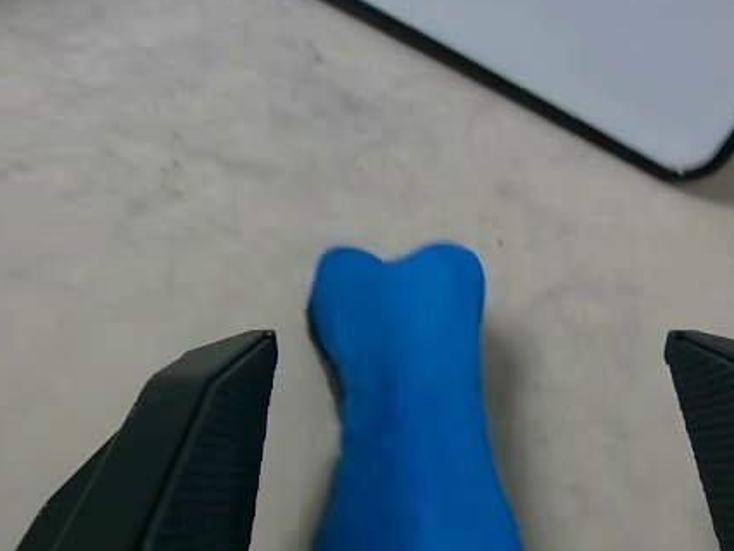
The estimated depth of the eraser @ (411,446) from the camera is 11.5 centimetres.
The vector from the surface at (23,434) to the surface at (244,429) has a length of 5.5 centimetres.
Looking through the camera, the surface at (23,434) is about 12.3 centimetres away.
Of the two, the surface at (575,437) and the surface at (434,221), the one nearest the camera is the surface at (575,437).
